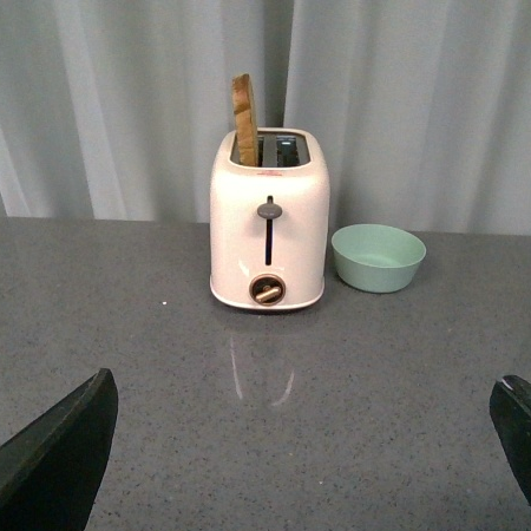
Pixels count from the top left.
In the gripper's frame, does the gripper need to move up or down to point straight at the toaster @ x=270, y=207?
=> down
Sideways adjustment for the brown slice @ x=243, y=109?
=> left: 2.3 cm
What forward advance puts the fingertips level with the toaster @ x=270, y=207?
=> approximately 35.6 cm
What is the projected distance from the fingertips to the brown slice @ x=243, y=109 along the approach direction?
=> approximately 44.7 cm
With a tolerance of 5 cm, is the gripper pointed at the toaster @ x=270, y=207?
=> no
